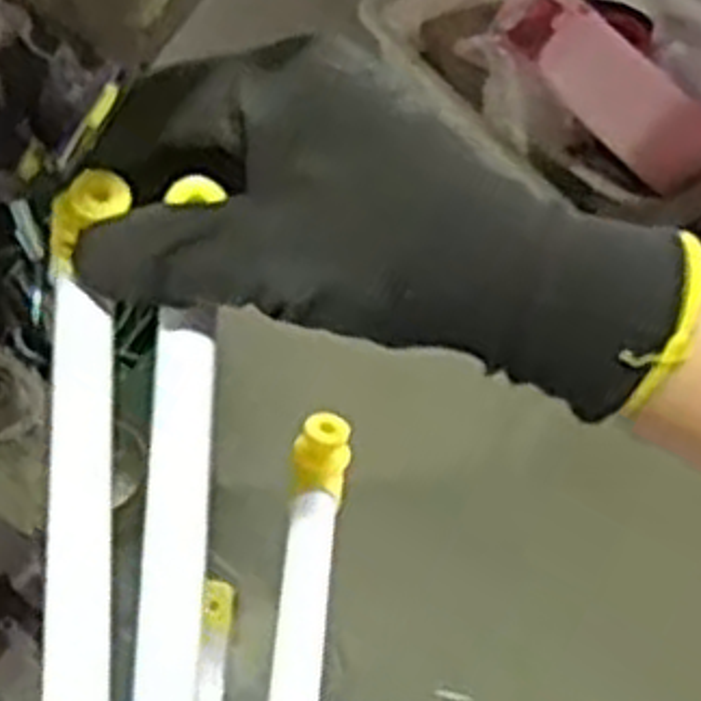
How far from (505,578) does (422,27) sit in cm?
76.8

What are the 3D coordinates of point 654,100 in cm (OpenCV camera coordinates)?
(33.5, -27.8, 160.3)

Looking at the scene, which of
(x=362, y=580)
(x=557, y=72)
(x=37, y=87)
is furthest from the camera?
(x=557, y=72)

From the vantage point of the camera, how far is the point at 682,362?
1.151 feet

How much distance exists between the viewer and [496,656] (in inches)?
56.24

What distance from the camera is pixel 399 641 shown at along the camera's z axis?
4.644 ft

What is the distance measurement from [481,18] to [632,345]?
5.214 ft

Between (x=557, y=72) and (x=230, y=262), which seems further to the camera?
(x=557, y=72)

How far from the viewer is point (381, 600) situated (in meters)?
1.410

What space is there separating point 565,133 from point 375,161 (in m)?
1.341

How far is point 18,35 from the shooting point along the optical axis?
1.117ft

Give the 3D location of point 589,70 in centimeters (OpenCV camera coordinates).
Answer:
(26.7, -31.5, 161.4)

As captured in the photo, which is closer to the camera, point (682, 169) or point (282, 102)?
point (282, 102)

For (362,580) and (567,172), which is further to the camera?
(567,172)

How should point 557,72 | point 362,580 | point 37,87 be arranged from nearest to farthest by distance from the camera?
point 37,87
point 362,580
point 557,72

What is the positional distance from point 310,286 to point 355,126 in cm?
4.1

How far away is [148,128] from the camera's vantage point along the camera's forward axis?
368mm

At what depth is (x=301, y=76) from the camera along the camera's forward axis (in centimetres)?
34.9

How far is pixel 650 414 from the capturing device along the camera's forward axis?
1.187ft

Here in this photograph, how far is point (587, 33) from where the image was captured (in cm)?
159.0

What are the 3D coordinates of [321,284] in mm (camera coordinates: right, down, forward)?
(-7, -16, 344)
